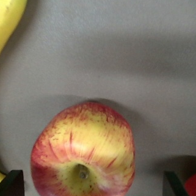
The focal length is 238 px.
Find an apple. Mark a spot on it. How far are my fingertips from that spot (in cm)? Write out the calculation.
Where the fingertips would meet: pixel (93, 184), depth ≈ 16.4 cm
Apple: pixel (83, 157), depth ≈ 14.3 cm
Forward = object depth - fingertip depth = 14.3 - 16.4 = -2.1 cm
Right of the fingertips ≈ -0.5 cm
Down from the fingertips ≈ -2.4 cm
Distance = sqrt(forward^2 + right^2 + down^2) = sqrt((-2.1)^2 + (-0.5)^2 + (-2.4)^2) = 3.2 cm
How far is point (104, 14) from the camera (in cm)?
18.2
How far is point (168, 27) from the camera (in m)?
0.180
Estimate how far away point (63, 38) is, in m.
0.189
